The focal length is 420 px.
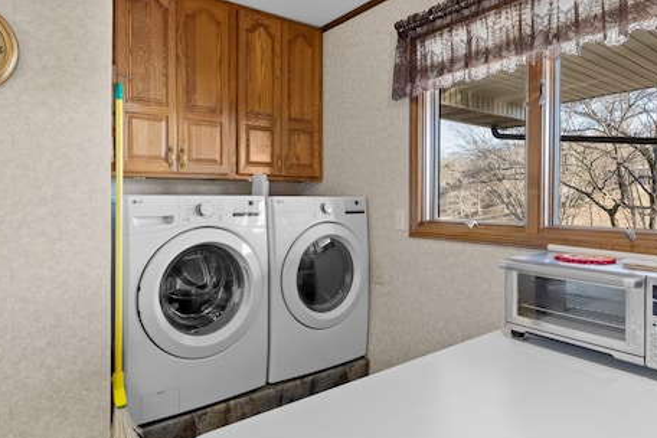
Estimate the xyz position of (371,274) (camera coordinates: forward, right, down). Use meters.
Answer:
(2.55, 0.25, 0.32)

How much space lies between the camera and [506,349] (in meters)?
1.39

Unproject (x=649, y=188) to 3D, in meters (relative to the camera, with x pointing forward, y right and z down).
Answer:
(1.59, 1.15, -0.12)

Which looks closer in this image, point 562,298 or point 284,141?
point 562,298

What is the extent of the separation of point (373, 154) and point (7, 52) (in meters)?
1.77

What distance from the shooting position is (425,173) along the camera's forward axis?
2258 mm

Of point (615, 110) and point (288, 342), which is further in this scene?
point (288, 342)

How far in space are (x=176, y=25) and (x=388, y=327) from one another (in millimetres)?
2029

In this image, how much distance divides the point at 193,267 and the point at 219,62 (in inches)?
46.4

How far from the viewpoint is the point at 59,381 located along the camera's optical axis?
149 centimetres

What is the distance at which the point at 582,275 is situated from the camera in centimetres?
134

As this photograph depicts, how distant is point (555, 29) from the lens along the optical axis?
1.63 metres

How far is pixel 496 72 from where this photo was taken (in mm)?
1945

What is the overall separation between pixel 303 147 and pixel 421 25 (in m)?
1.04

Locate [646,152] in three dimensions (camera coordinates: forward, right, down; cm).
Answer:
(161, 116, -25)

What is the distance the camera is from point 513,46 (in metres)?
1.75

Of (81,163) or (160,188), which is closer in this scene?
(81,163)

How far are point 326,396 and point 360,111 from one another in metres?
1.90

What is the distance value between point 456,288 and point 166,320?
134 cm

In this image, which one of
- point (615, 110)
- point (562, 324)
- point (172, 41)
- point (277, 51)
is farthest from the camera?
point (277, 51)

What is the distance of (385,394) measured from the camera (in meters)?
1.01

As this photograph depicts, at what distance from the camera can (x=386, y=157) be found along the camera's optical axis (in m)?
2.42

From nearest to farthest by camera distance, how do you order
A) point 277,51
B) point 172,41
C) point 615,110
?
point 615,110, point 172,41, point 277,51
